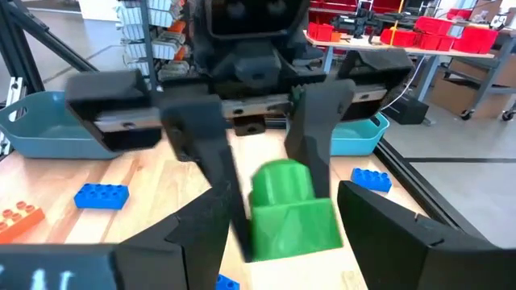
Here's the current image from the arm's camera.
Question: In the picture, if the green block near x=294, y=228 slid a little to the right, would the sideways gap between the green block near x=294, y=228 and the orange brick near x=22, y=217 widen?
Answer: yes

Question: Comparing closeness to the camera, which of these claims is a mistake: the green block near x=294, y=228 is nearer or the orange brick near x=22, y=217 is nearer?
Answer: the orange brick is nearer

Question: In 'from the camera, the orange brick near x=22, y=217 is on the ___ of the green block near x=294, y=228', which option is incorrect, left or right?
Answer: right

